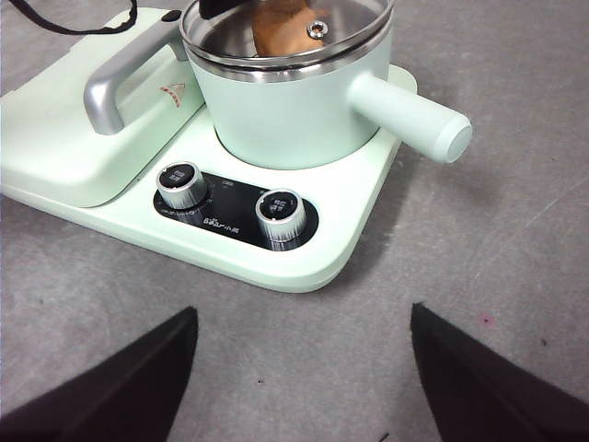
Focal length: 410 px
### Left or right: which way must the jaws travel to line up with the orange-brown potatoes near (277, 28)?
Left, I think.

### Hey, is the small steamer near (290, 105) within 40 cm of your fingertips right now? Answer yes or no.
Yes.

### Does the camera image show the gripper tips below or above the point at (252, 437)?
The gripper tips appear above the point at (252, 437) in the camera image.

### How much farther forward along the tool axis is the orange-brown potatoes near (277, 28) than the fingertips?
0.239 m or so.

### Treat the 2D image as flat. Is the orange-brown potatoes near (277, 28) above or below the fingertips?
In the 2D image, the orange-brown potatoes near (277, 28) is above the fingertips.

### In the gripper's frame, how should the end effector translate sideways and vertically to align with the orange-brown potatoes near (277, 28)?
You'd move 0.019 m to the left and 0.093 m up.

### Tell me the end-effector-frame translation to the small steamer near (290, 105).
Using the gripper's own axes, the move from the fingertips to the small steamer near (290, 105) is 0.008 m to the left, 0.042 m up and 0.188 m forward.

